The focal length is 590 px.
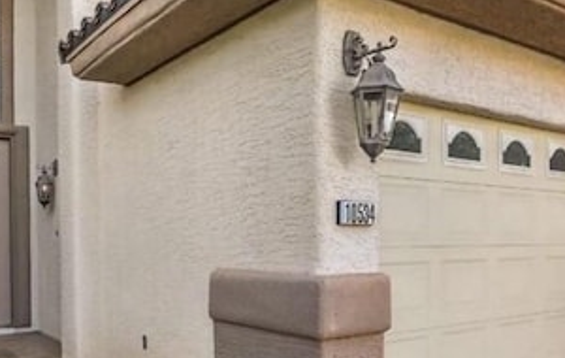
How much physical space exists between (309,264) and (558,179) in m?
2.90

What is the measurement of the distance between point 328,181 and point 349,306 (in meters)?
0.72

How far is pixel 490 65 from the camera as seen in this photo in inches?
176

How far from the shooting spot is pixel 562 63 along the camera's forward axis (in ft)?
16.8

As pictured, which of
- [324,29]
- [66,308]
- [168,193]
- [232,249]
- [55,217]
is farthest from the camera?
[55,217]

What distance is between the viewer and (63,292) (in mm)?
5837

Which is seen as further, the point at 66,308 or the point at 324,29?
the point at 66,308

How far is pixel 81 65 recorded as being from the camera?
5070 millimetres

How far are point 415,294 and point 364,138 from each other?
4.25ft

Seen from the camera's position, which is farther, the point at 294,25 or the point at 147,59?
the point at 147,59

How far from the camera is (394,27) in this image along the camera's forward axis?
3.86m

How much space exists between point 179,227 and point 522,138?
2.81 meters

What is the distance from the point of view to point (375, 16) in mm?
3747

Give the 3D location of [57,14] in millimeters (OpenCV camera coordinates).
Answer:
(-2624, -1914, 6608)

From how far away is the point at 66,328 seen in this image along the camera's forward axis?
576 cm

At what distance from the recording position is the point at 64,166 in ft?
19.2

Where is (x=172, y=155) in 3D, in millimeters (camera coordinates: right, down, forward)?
(-923, -192, 4794)

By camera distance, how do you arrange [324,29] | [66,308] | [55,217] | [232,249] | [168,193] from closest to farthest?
[324,29] < [232,249] < [168,193] < [66,308] < [55,217]

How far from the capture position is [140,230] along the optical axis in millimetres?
5225

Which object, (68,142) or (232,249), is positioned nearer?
(232,249)

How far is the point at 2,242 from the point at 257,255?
15.9ft

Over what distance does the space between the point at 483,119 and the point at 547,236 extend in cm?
130

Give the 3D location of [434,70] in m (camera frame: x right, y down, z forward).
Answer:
(0.97, -0.71, 4.09)
